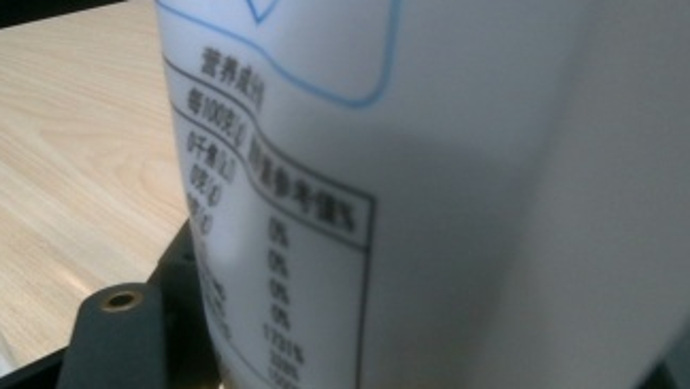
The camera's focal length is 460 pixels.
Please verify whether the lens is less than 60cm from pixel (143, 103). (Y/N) Y
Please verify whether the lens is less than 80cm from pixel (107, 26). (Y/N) Y
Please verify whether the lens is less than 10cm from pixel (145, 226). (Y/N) N
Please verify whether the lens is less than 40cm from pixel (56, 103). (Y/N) Y
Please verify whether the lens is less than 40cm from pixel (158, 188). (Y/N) Y
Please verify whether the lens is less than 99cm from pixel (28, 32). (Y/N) Y
